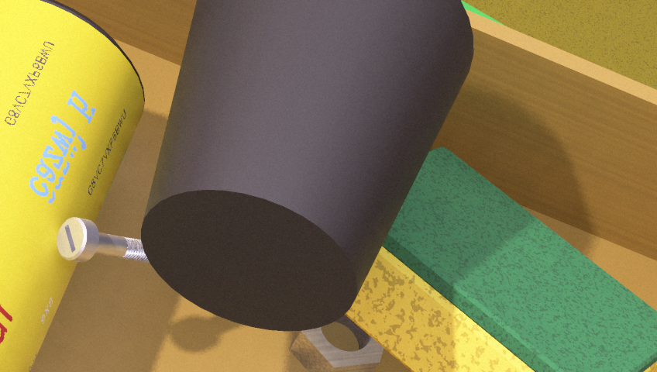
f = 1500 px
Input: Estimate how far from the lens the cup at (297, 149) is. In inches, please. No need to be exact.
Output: About 14 inches.
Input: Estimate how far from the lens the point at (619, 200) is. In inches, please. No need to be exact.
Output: About 20 inches.
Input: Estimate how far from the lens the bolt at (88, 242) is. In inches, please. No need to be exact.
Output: About 15 inches.
